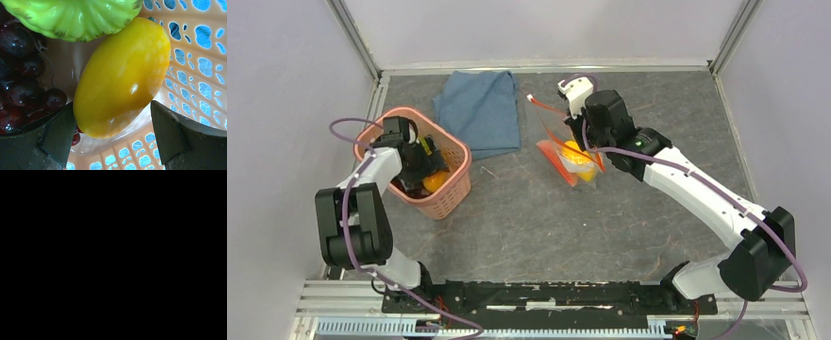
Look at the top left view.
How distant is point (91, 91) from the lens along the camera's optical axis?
0.094m

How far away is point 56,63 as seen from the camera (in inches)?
4.91

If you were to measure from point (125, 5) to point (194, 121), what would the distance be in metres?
0.079

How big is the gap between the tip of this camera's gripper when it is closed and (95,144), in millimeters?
92

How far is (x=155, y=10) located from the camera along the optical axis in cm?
9.9

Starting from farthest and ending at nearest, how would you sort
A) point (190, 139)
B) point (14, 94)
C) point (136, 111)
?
point (136, 111)
point (14, 94)
point (190, 139)

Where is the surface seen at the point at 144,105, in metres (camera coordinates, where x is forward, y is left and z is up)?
(0.115, -0.024, -0.017)

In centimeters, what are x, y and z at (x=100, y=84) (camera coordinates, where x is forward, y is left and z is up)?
(9.1, 1.0, 0.0)

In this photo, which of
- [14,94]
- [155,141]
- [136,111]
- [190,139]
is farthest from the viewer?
[155,141]

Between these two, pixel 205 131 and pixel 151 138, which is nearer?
pixel 205 131

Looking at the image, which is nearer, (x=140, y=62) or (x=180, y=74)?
(x=140, y=62)

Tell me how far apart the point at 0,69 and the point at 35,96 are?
0.084 ft

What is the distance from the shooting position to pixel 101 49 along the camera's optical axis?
9.2cm

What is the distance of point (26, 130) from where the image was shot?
7.4 cm

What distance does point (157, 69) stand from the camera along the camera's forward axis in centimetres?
9.6

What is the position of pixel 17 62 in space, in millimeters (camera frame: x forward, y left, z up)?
(88, 63, 14)

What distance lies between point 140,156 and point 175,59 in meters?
0.140

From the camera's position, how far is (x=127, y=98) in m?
0.096

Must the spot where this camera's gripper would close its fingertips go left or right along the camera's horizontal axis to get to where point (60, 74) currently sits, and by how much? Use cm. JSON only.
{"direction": "left", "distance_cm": 5.1}

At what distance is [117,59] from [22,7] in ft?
0.171

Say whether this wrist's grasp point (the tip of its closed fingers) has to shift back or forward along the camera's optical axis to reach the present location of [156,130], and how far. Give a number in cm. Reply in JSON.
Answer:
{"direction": "back", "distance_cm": 3.0}

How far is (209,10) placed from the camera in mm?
64

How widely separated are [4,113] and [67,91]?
5.7 cm

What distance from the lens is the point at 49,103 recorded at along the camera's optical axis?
0.102 m

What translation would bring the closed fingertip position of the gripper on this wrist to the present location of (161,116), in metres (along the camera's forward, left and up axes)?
(-0.043, -0.037, -0.005)

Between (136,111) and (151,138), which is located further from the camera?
(151,138)

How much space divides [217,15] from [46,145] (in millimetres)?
108
